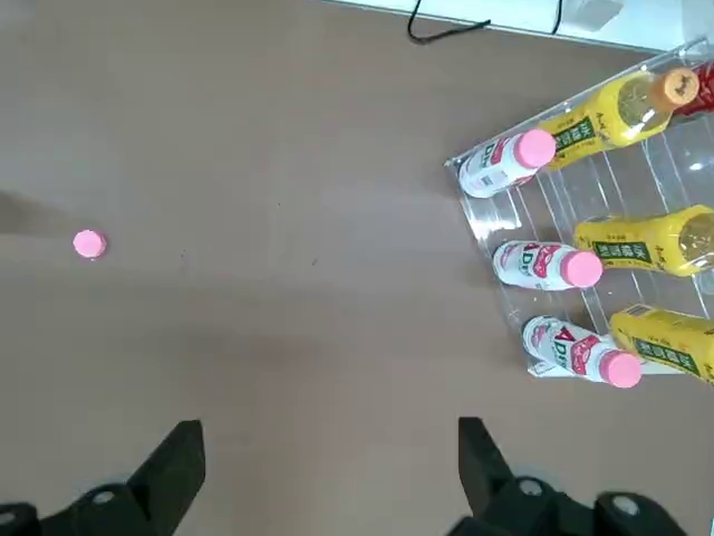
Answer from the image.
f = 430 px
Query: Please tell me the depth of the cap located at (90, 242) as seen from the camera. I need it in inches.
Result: around 24.5 in
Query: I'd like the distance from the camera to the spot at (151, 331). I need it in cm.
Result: around 63.8 cm
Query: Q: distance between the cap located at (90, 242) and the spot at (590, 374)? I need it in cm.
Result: around 68.8 cm
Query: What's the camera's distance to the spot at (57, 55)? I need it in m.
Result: around 0.611 m
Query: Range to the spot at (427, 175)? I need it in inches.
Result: around 25.3 in
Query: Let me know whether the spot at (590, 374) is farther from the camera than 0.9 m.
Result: no
